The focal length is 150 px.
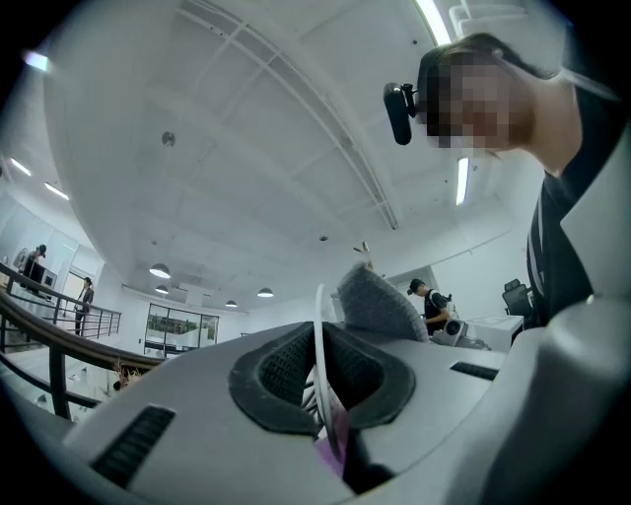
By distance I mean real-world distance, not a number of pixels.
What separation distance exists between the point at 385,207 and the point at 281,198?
7.648ft

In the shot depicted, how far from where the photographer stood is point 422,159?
2.16 m

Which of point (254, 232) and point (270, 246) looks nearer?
point (254, 232)

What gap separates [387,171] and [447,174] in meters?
1.44

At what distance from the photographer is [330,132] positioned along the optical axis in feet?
5.63

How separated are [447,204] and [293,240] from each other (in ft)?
14.43

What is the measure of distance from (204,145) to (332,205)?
2.75 meters

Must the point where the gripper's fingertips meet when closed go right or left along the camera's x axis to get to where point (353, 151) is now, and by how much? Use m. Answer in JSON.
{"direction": "right", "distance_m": 0.597}

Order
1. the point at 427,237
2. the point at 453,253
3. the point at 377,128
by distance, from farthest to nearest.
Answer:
the point at 427,237, the point at 453,253, the point at 377,128

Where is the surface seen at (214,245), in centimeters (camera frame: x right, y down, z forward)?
(-310.7, -11.6, 408.9)

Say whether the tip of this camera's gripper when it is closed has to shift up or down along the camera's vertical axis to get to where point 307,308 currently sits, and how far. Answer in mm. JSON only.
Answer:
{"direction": "down", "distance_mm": 1953}

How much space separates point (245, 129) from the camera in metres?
1.77

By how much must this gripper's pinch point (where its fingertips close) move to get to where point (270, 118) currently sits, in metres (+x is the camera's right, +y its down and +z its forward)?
(-0.650, -1.925, 1.583)

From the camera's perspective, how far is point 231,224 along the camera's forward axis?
3.52m

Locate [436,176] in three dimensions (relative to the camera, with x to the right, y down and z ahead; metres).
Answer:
(2.526, -1.526, 2.430)

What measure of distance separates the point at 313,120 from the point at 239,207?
2.34 metres

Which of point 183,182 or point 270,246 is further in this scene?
point 270,246

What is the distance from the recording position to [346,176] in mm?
2630

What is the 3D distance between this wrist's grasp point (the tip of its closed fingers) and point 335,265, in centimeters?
446.9

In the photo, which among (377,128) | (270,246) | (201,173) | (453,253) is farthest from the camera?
(270,246)

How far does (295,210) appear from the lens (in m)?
3.33

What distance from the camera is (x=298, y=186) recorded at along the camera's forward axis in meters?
2.79

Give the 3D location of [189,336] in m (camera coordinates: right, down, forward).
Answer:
(-5.617, 3.945, 4.916)

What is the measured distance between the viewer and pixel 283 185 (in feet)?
8.95

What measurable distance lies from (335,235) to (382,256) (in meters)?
1.42

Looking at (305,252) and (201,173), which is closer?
(201,173)

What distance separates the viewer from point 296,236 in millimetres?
4156
